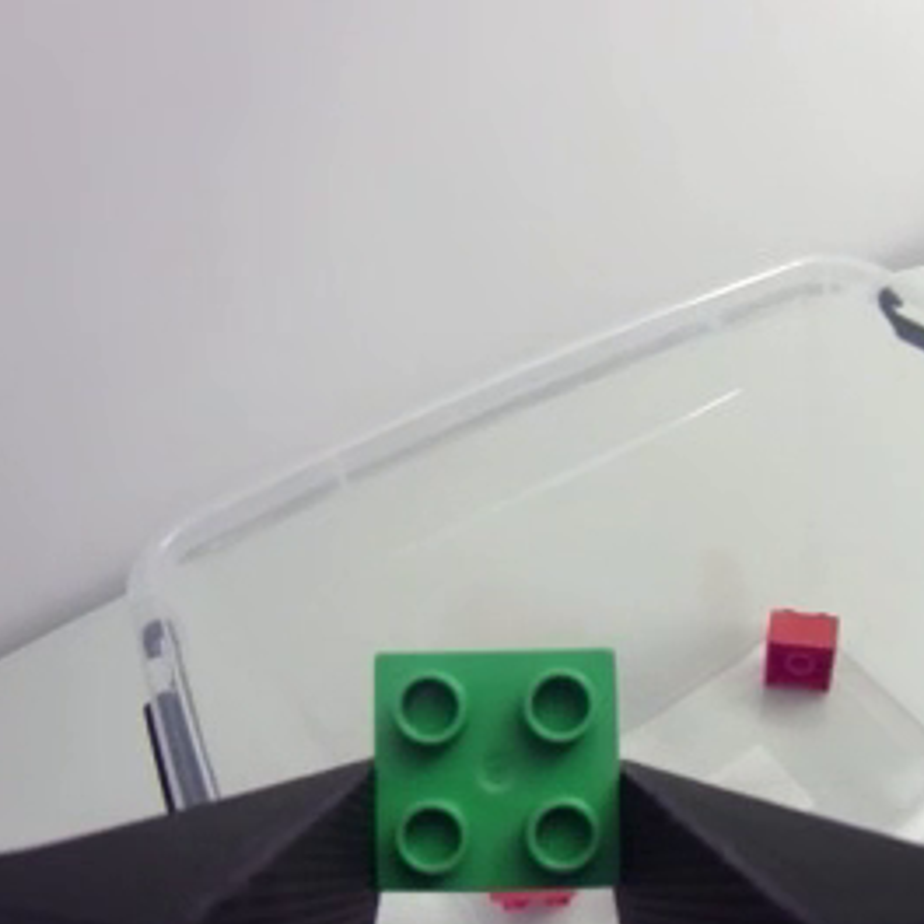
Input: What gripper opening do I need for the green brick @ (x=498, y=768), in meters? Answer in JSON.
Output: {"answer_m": 0.031}
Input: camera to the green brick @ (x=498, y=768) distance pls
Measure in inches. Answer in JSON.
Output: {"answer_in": 3.9}
